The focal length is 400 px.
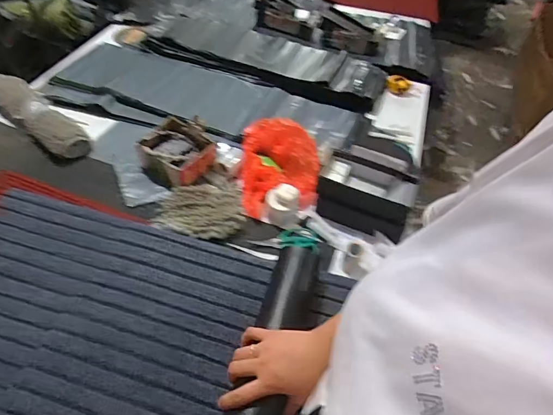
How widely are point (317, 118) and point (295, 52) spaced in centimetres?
32.2

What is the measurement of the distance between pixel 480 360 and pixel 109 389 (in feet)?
1.870

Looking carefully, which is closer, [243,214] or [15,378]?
[15,378]

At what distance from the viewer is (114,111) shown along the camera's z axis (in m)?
1.111

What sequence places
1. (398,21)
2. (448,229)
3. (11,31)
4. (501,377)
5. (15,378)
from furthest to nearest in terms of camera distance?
(398,21), (11,31), (15,378), (448,229), (501,377)

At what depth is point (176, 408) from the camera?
0.605 m

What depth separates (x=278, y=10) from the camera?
140.8cm

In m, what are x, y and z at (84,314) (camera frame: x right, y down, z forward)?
(-0.326, 0.180, 0.685)

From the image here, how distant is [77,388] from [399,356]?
54.0 centimetres

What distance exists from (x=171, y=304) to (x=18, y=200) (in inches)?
16.53

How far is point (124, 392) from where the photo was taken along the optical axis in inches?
24.21

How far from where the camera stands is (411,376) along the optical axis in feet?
0.841

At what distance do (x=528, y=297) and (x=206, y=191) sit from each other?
77.6 cm

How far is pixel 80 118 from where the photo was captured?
42.55 inches

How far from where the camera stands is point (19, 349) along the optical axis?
2.124ft

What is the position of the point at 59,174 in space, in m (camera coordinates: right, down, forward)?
(-0.535, -0.082, 0.981)

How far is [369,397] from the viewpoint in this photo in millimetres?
277

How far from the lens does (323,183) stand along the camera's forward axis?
2.901 ft

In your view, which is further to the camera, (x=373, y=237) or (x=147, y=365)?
(x=373, y=237)

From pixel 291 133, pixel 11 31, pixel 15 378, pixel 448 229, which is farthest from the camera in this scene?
pixel 11 31

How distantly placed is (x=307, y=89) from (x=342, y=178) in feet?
1.383

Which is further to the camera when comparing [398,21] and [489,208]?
[398,21]

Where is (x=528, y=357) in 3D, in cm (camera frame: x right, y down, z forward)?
(12.7, 7.5, 20.3)
